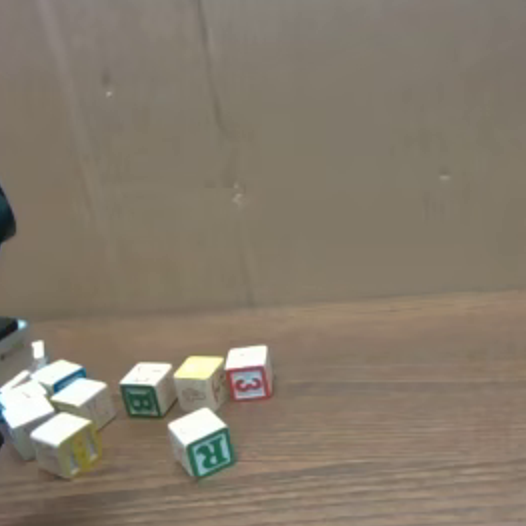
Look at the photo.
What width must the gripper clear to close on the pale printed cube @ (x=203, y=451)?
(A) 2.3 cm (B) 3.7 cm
(B)
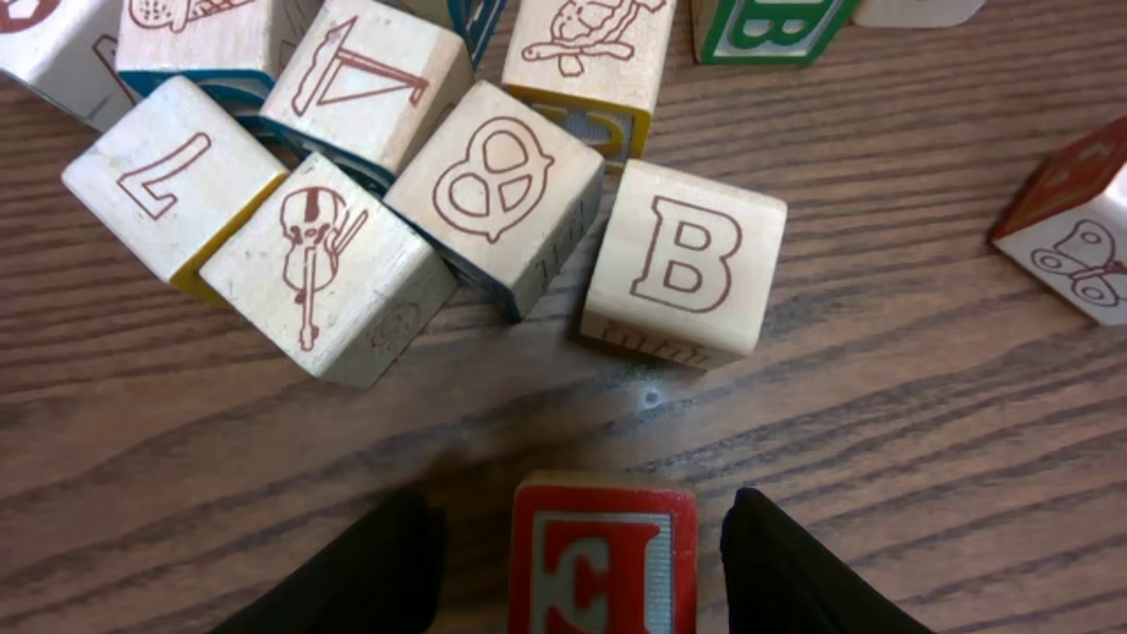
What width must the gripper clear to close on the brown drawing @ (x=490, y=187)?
1.6 cm
